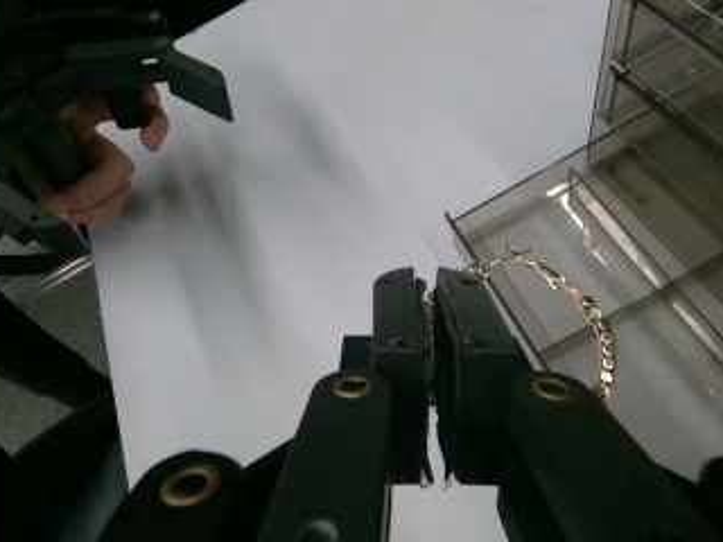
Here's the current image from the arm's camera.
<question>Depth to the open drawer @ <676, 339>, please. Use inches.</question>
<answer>8.2</answer>
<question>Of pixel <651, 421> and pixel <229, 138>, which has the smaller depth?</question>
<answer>pixel <651, 421></answer>
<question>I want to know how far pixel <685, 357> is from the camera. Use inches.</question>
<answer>8.1</answer>
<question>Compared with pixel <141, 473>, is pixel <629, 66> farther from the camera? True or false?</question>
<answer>False.</answer>
